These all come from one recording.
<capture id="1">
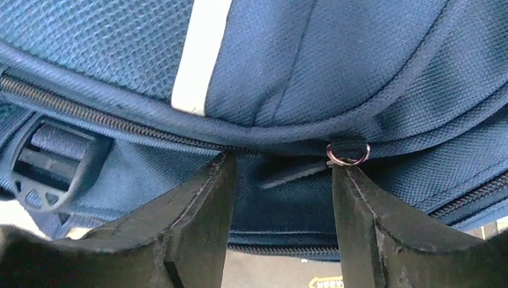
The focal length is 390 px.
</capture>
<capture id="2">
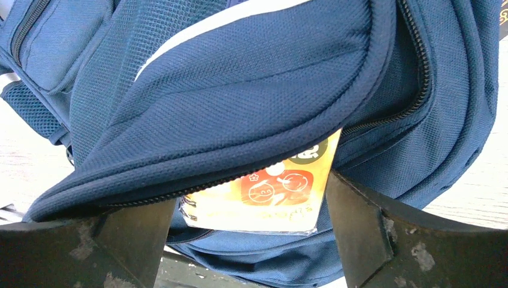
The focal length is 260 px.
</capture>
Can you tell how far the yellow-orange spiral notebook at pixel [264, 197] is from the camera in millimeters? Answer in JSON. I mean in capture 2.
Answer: {"answer_mm": 139}
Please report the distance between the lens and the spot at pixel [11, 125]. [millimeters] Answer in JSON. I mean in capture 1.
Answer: {"answer_mm": 165}
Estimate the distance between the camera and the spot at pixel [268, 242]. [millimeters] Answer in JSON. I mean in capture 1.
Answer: {"answer_mm": 171}
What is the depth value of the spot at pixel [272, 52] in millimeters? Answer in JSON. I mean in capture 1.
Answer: {"answer_mm": 113}
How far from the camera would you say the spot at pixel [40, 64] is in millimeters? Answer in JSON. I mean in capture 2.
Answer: {"answer_mm": 203}
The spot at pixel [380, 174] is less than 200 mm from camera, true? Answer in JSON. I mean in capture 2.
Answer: {"answer": true}
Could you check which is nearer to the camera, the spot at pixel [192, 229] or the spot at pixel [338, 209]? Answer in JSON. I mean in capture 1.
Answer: {"answer": "spot at pixel [192, 229]"}
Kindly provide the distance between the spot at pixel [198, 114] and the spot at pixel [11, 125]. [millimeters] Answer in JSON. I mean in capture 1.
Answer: {"answer_mm": 89}
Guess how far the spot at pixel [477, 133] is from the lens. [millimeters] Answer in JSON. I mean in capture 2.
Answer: {"answer_mm": 126}
